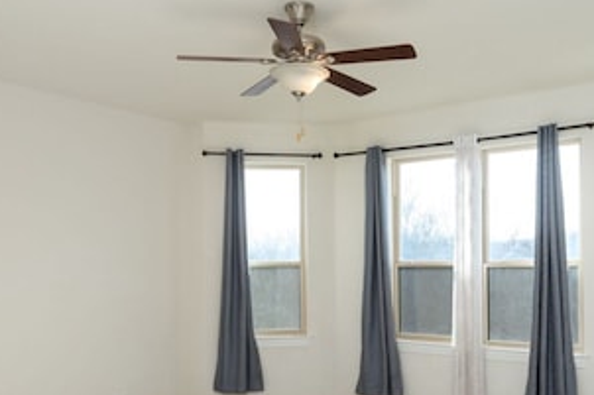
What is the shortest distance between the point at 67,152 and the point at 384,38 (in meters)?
2.69

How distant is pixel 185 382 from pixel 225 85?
2.73 meters

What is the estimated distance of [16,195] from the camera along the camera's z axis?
15.1ft

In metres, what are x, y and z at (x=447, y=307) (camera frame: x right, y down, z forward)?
(1.28, 0.94, 5.09)

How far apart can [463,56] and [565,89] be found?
114cm

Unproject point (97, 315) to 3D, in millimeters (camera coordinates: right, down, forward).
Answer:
(-1606, 969, 5035)

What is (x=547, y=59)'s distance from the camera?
156 inches

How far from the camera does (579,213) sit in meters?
4.40

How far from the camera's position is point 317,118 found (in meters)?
5.57

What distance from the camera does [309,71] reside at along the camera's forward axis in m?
3.12

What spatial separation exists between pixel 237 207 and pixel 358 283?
1279mm

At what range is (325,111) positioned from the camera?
5300 mm

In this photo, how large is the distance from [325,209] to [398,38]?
2.34 metres

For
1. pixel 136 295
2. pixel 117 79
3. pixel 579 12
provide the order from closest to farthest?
pixel 579 12, pixel 117 79, pixel 136 295

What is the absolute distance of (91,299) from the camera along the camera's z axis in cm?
501

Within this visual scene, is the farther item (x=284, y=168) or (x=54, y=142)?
(x=284, y=168)

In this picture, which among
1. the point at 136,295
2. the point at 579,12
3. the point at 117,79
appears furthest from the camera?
the point at 136,295

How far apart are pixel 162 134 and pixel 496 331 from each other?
11.0ft

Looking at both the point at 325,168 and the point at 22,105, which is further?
the point at 325,168

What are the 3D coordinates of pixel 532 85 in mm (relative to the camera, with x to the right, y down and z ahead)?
(1711, -799, 4524)

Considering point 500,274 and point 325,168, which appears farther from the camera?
point 325,168

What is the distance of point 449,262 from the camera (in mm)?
5092

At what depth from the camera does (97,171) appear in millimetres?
5161
